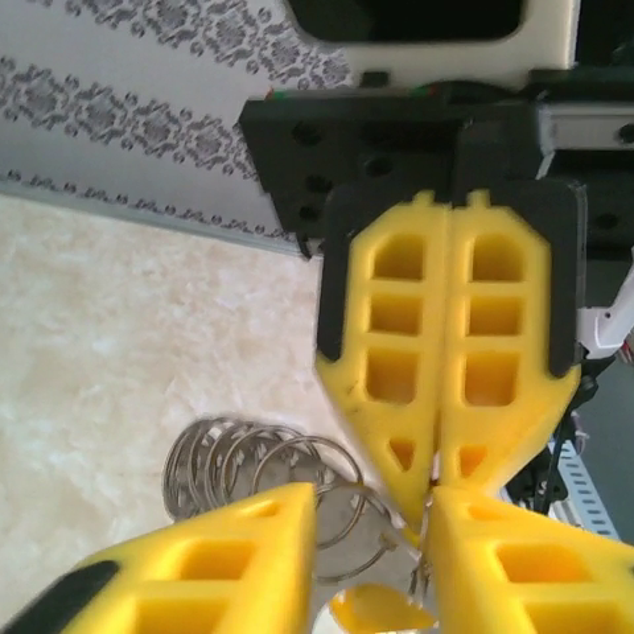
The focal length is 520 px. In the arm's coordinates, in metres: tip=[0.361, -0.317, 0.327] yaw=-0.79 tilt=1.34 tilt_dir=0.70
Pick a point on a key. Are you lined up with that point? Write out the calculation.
Key: at (381, 613)
Spot straight below the gripper: (347, 549)
Gap right in the image ≈ 0.012 m
Gap up in the image ≈ -0.006 m
Image right, in the arm's axes = (cos(yaw), sin(yaw)) = (cos(-0.79), sin(-0.79)) = (0.704, -0.710)
Image up, in the arm's axes = (-sin(yaw), cos(yaw)) = (0.710, 0.704)
Move = gap right × image right + gap up × image up = 0.012 × (0.704, -0.710) + (-0.006) × (0.710, 0.704) = (0.004, -0.013) m
New position = tip + move = (0.361, -0.317) + (0.004, -0.013) = (0.365, -0.330) m
Distance to move = √(0.004² + (-0.013)²) = 0.014 m
Lined up (within 0.02 m)? 0.014 < 0.02, so yes
